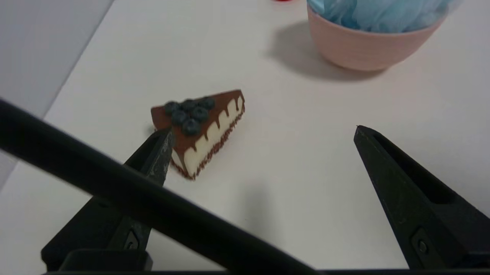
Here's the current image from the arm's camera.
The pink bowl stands 7.0 cm high.
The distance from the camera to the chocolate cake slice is 22.1 cm.
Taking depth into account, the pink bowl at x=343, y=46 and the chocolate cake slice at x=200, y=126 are 17.7 cm apart.
